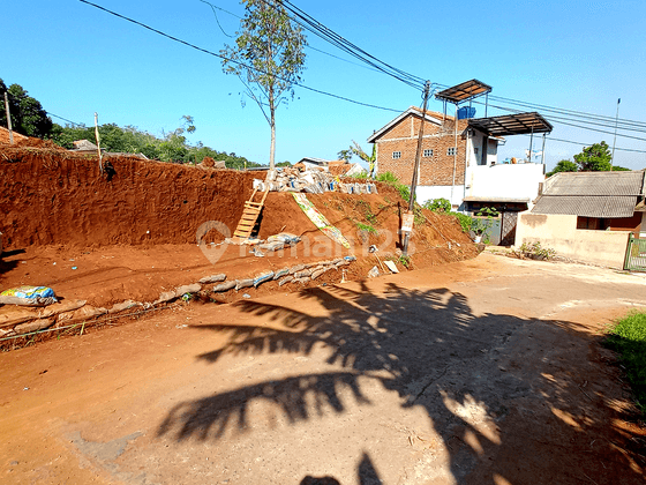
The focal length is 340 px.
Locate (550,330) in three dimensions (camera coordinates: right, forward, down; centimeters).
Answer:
(425, 667, 165)

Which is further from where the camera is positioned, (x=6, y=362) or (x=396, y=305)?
(x=396, y=305)

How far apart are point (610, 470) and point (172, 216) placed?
10057mm

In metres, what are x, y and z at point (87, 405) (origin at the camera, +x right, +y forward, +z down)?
(-2.55, 3.57, 1.76)

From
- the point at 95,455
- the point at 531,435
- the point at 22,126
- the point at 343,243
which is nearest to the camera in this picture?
the point at 95,455

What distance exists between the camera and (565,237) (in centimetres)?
1568

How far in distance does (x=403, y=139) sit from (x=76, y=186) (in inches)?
893

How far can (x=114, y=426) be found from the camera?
330 centimetres

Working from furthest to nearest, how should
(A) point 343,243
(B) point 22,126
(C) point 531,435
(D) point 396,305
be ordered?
(B) point 22,126 → (A) point 343,243 → (D) point 396,305 → (C) point 531,435

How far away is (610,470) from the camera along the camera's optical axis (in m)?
3.08

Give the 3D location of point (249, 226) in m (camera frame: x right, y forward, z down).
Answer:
(-2.43, 11.18, -0.51)

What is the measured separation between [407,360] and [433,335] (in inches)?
49.4

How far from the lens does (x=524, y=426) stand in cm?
368

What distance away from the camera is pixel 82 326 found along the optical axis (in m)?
5.21

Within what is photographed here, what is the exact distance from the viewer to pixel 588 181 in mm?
20349

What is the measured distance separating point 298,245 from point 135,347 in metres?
6.15

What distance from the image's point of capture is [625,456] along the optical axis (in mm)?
3257

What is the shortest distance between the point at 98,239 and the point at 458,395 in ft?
28.0

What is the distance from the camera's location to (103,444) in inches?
120

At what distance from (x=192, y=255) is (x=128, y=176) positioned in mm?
2790

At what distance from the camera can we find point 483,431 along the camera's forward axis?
357 centimetres

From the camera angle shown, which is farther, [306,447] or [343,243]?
[343,243]

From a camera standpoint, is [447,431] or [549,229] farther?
[549,229]
